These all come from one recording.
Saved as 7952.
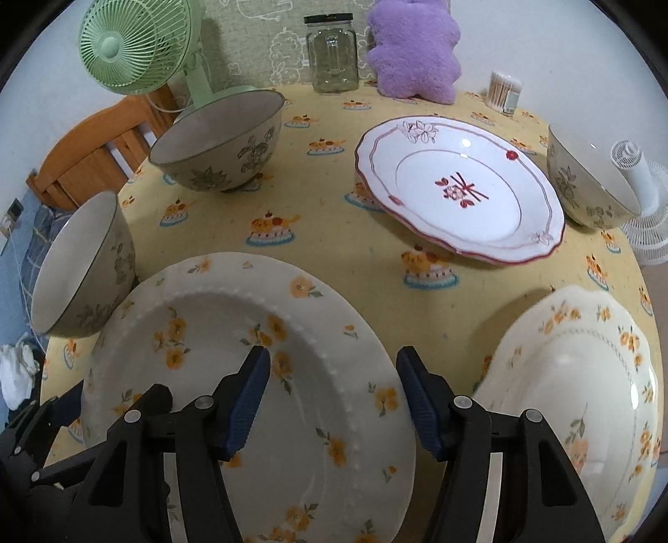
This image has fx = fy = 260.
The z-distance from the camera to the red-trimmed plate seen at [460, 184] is 18.8 centimetres.
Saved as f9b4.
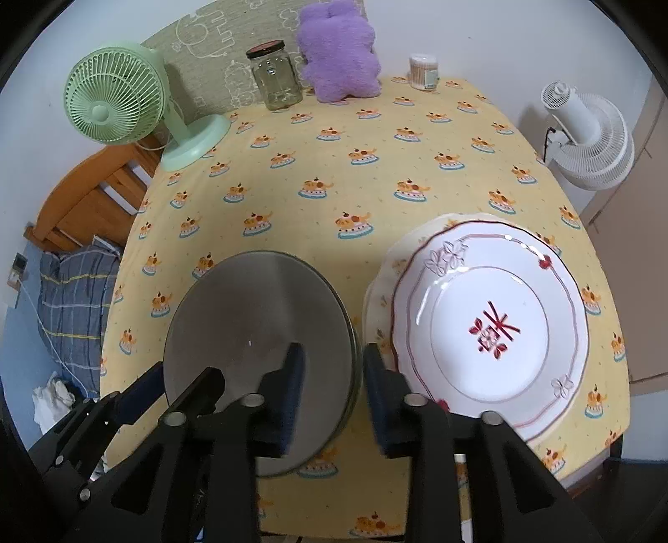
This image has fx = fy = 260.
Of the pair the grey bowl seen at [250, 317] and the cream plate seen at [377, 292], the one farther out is the cream plate.
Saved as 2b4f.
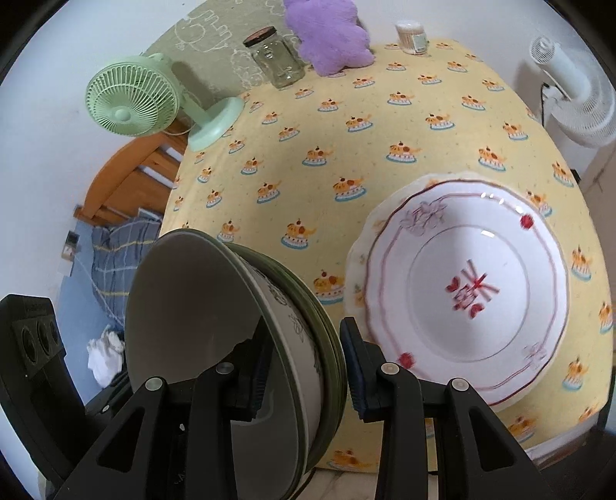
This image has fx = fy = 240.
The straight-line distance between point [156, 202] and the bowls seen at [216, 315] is 100.5 centimetres.
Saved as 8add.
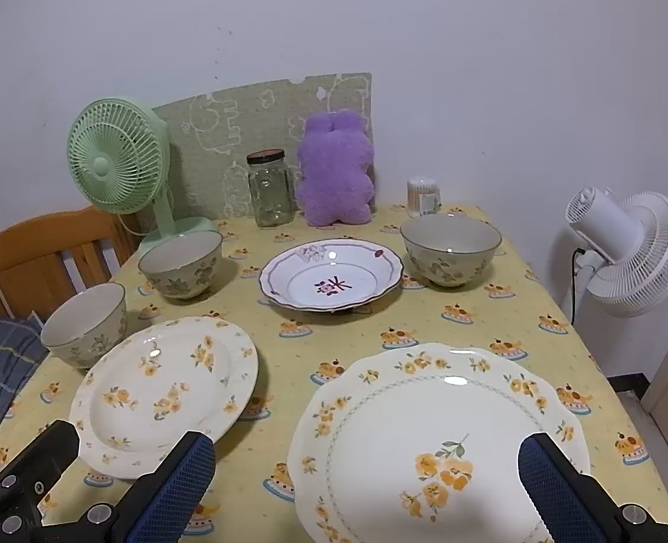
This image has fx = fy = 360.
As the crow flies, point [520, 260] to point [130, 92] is 83.3 centimetres.
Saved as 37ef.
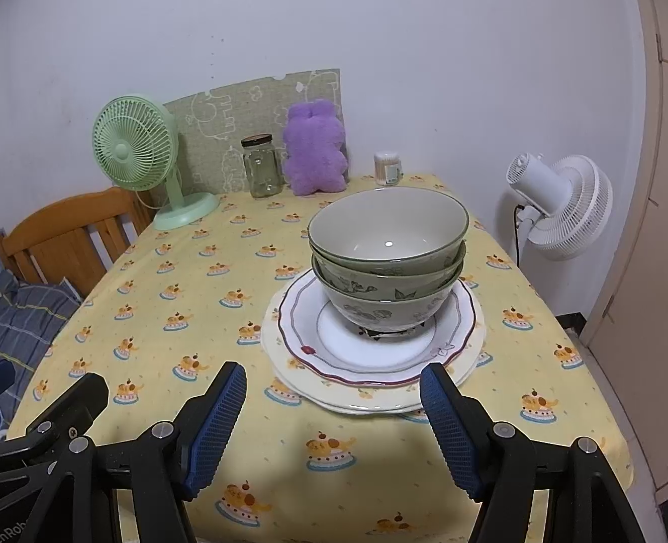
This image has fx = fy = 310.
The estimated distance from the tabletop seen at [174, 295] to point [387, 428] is 34.5 centimetres.
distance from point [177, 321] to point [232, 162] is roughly 50.7 centimetres
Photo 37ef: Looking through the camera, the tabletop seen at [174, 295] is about 40.7 centimetres away.
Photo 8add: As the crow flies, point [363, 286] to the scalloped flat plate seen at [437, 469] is 26.2 centimetres.
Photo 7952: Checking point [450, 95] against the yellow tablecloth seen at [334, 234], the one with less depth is the yellow tablecloth seen at [334, 234].
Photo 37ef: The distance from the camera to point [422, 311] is 22.0 centimetres.
